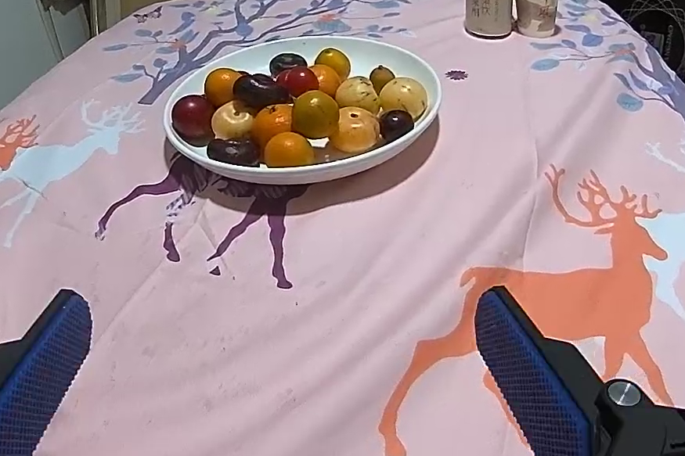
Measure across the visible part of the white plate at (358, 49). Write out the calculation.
Physical size ≈ 25.1 cm
Opposite edges: (163, 126), (440, 95)
Apparent size = √((440 − 163)² + (126 − 95)²) = 279 px
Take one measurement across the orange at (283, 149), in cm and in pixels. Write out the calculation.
Physical size ≈ 3.7 cm
Opposite edges: (264, 149), (313, 149)
Apparent size = 313 − 264 = 49 px
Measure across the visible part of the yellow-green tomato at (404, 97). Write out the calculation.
Physical size ≈ 4.3 cm
Opposite edges: (381, 90), (428, 104)
Apparent size = √((428 − 381)² + (104 − 90)²) = 49 px
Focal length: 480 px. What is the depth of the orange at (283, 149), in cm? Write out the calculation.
Depth = focal length × physical size / apparent size = 480 × 3.7 / 49 = 36.2 cm
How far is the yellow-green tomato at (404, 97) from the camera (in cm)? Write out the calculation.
Depth = focal length × physical size / apparent size = 480 × 4.3 / 49 = 42.1 cm
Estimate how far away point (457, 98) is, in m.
0.467
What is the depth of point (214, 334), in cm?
27.3
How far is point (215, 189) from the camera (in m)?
0.389
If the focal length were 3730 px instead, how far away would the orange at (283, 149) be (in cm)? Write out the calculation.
Depth = focal length × physical size / apparent size = 3730 × 3.7 / 49 = 281.7 cm
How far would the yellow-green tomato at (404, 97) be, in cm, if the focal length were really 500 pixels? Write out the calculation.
Depth = focal length × physical size / apparent size = 500 × 4.3 / 49 = 43.9 cm
